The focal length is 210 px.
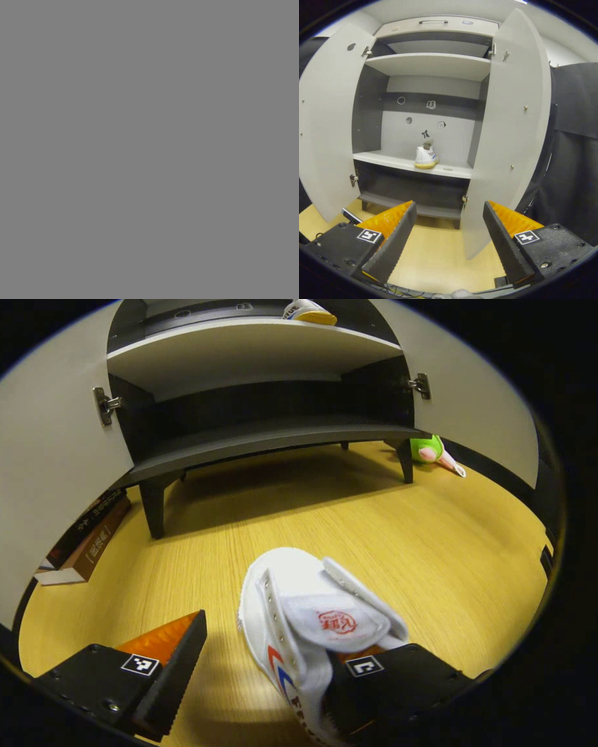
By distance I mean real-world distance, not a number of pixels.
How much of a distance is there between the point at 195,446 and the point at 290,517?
17.5 centimetres

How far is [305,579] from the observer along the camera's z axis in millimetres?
163

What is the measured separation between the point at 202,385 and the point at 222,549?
0.417 m

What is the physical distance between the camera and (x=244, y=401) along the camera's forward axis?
0.394m

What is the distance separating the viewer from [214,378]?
1.070 ft

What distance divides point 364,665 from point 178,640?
102 millimetres

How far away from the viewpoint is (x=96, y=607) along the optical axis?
0.149 meters

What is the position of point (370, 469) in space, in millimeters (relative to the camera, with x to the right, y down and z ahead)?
(160, -129, 425)

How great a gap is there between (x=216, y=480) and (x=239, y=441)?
24.4 centimetres

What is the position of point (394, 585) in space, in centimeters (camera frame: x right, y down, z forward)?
(10.0, 7.0, 18.7)

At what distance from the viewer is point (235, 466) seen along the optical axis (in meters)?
0.503

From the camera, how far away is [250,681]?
0.376 feet

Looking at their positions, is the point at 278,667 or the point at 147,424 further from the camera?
the point at 147,424

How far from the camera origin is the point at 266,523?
0.949 feet

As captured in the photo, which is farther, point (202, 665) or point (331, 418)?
point (331, 418)

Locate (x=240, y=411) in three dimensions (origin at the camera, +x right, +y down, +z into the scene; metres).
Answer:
(-0.123, -0.297, 0.405)

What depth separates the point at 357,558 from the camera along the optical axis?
0.224 m

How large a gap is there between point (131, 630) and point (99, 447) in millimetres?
222

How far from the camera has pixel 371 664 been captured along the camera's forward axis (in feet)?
0.227

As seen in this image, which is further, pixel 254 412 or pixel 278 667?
pixel 254 412

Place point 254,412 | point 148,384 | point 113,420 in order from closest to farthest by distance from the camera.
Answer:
point 113,420 → point 148,384 → point 254,412

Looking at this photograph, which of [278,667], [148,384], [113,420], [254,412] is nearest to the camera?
[278,667]

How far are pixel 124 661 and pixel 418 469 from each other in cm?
57.8
